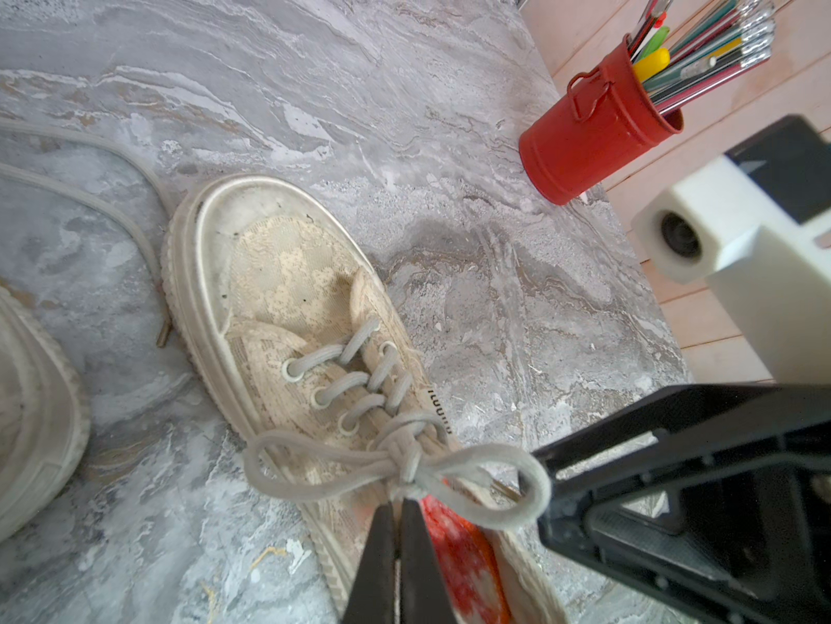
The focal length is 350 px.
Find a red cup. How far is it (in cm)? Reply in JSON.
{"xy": [601, 126], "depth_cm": 31.2}
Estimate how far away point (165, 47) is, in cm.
20.3
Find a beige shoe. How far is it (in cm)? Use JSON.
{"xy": [272, 287], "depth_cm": 15.2}
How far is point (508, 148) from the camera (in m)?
0.369
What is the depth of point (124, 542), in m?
0.137
